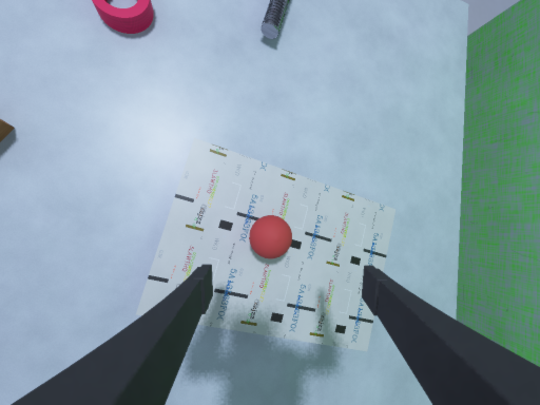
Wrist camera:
- Distance from the ball @ (270, 236) to the book @ (284, 285)?
A. 34 mm
B. 49 mm
C. 71 mm
- C. 71 mm
- how far between the surface at (50, 76) and the surface at (7, 208)
A. 425 mm
B. 117 mm
C. 224 mm
D. 62 mm
- B. 117 mm
- How far away does the ball @ (270, 236) sit from the point where this was shot?
A. 104 mm
B. 199 mm
- B. 199 mm
- The surface at (269, 250) or the book @ (284, 285): which one is nearer the camera?
A. the book @ (284, 285)
B. the surface at (269, 250)
- B. the surface at (269, 250)
